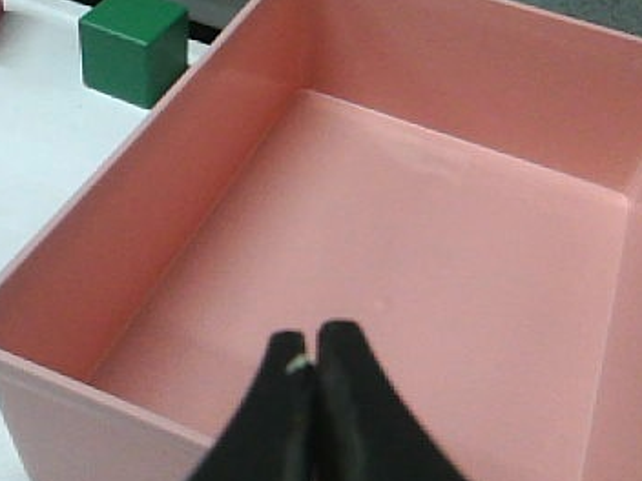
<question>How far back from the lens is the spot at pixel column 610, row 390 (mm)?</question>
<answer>419 mm.</answer>
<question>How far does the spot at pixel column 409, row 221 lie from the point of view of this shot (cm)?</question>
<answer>50 cm.</answer>
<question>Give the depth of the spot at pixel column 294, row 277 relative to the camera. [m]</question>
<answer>0.46 m.</answer>
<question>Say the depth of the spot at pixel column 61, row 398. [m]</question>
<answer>0.30 m.</answer>
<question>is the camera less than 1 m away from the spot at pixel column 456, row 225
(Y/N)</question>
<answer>Y.</answer>
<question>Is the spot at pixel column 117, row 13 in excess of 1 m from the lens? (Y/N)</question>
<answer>N.</answer>
